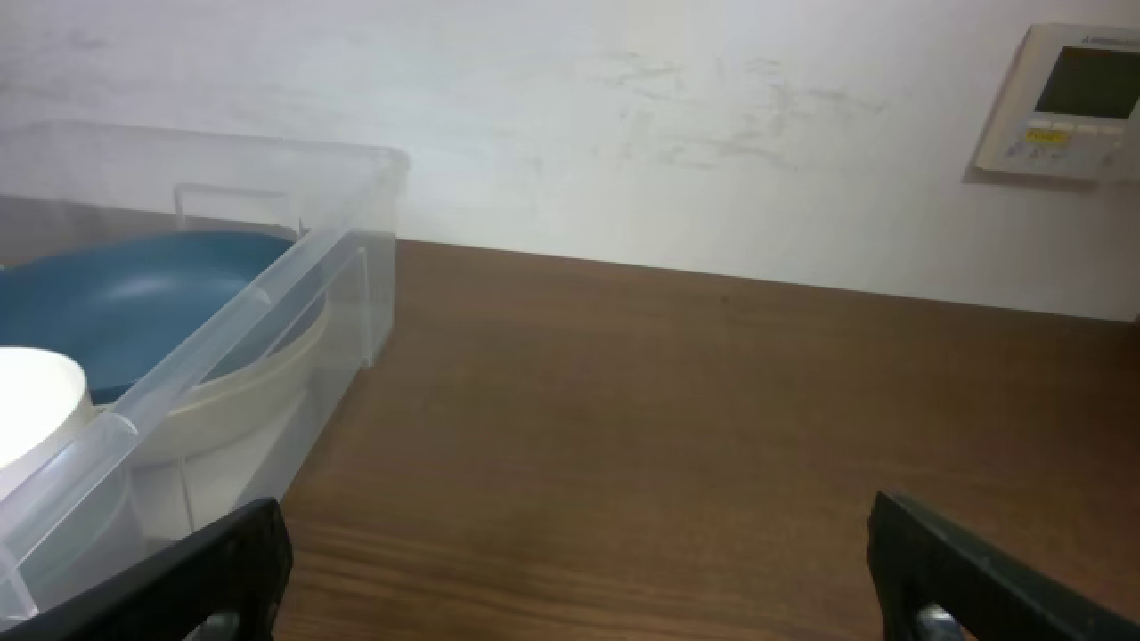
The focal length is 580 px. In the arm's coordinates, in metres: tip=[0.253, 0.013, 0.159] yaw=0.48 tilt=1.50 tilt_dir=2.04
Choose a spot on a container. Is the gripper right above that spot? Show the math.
Container: pixel (196, 446)
Where the gripper would land: below the picture
Offset right in the picture ≈ -0.152 m
Offset up in the picture ≈ 0.124 m
Picture right, in the arm's axes = (cos(yaw), sin(yaw)) = (cos(0.48), sin(0.48)) = (0.887, 0.462)
Picture up, in the arm's axes = (-sin(yaw), cos(yaw)) = (-0.462, 0.887)
Move = offset right × picture right + offset up × picture up = -0.152 × (0.887, 0.462) + 0.124 × (-0.462, 0.887) = (-0.192, 0.040) m
New position = tip + move = (0.253, 0.013) + (-0.192, 0.040) = (0.061, 0.053) m
Length of the move = √((-0.192)² + 0.040²) = 0.196 m
Lined up (within 0.02 m)? 0.196 ≥ 0.02, so no
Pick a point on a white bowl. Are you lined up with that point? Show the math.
White bowl: pixel (45, 401)
Where the gripper would land: below the picture
Offset right in the picture ≈ -0.148 m
Offset up in the picture ≈ 0.066 m
Picture right, in the arm's axes = (cos(yaw), sin(yaw)) = (cos(0.48), sin(0.48)) = (0.887, 0.462)
Picture up, in the arm's axes = (-sin(yaw), cos(yaw)) = (-0.462, 0.887)
Move = offset right × picture right + offset up × picture up = -0.148 × (0.887, 0.462) + 0.066 × (-0.462, 0.887) = (-0.162, -0.010) m
New position = tip + move = (0.253, 0.013) + (-0.162, -0.010) = (0.091, 0.003) m
Length of the move = √((-0.162)² + (-0.010)²) = 0.162 m
Lined up (within 0.02 m)? 0.162 ≥ 0.02, so no
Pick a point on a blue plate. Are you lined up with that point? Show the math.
Blue plate: pixel (104, 303)
Where the gripper would land: below the picture
Offset right in the picture ≈ -0.306 m
Offset up in the picture ≈ 0.279 m
Picture right, in the arm's axes = (cos(yaw), sin(yaw)) = (cos(0.48), sin(0.48)) = (0.887, 0.462)
Picture up, in the arm's axes = (-sin(yaw), cos(yaw)) = (-0.462, 0.887)
Move = offset right × picture right + offset up × picture up = -0.306 × (0.887, 0.462) + 0.279 × (-0.462, 0.887) = (-0.400, 0.106) m
New position = tip + move = (0.253, 0.013) + (-0.400, 0.106) = (-0.147, 0.119) m
Length of the move = √((-0.400)² + 0.106²) = 0.414 m
Lined up (within 0.02 m)? 0.414 ≥ 0.02, so no
